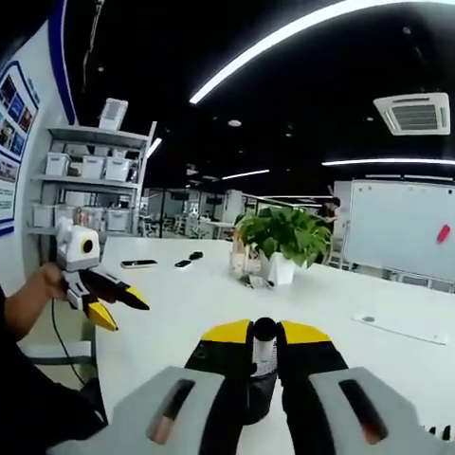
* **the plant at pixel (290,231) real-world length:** 37 centimeters
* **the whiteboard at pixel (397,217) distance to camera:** 109 centimeters
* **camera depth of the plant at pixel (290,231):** 69 centimeters
